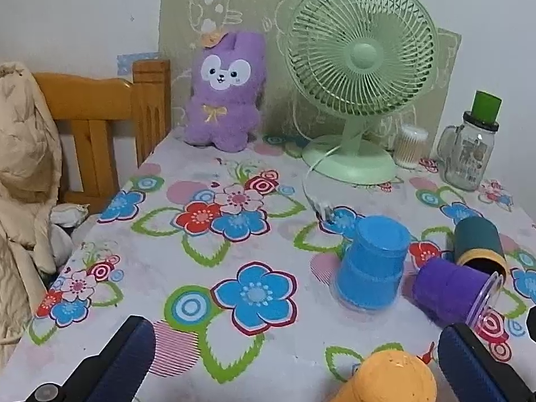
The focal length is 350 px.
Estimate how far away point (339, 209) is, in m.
0.500
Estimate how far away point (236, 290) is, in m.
0.347
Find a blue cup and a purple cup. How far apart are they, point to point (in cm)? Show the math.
Blue cup: at (370, 270), depth ≈ 31.7 cm
Purple cup: at (453, 294), depth ≈ 30.6 cm
Offset across the image ≈ 8.5 cm
Depth offset = 31.7 - 30.6 = 1.1 cm
Total distance = √(offset across the image² + depth offset²) = √(8.5² + 1.1²) = 8.6 cm
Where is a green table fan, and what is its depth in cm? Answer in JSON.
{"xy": [364, 44], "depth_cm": 41.0}
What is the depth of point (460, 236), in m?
0.418
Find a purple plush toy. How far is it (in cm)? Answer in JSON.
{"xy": [228, 73], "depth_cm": 56.3}
